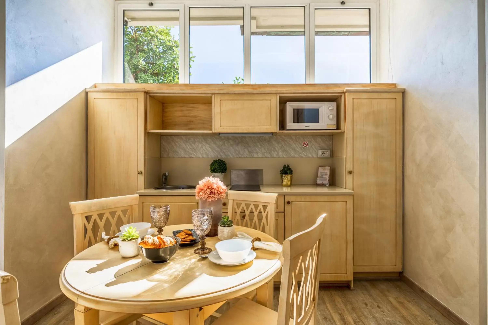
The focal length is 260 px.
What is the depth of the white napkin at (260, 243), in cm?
122.9
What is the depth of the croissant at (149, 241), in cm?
106.5
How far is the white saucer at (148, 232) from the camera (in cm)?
141.4
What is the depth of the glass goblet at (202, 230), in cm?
122.0
